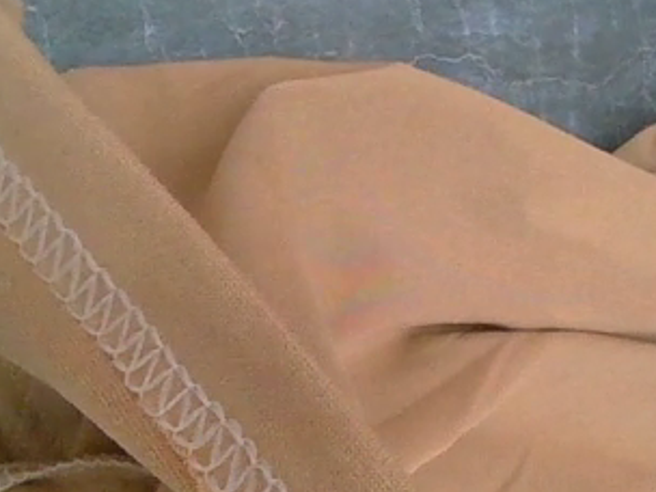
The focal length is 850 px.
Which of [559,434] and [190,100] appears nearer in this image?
[190,100]

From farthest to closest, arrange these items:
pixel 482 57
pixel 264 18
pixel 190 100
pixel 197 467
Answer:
1. pixel 482 57
2. pixel 264 18
3. pixel 190 100
4. pixel 197 467

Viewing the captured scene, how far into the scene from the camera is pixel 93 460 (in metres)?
0.164

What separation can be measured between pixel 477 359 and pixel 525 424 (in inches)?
0.86

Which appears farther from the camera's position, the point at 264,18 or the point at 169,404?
the point at 264,18

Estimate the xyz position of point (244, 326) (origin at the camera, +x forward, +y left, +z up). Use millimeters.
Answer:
(99, 10, -10)

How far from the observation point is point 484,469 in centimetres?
20.0

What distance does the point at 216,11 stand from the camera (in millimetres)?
201

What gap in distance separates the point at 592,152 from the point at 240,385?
15.2 centimetres

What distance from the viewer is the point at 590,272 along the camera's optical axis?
0.222 meters

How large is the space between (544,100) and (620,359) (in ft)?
0.255

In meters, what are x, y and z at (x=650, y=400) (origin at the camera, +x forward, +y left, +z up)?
(0.230, -0.091, -0.043)

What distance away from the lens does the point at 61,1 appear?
0.605 feet

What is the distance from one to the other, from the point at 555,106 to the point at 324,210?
97 millimetres

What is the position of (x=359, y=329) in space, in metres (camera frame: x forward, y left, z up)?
(0.191, -0.007, -0.019)

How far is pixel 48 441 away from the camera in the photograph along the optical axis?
0.172 meters

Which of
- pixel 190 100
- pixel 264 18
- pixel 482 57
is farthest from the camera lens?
pixel 482 57

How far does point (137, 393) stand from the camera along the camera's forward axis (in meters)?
0.098

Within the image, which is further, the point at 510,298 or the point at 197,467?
the point at 510,298

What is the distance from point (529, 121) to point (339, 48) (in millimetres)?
50

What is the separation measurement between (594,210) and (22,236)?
15.5 cm

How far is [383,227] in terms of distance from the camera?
0.195m

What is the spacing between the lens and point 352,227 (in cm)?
19.1
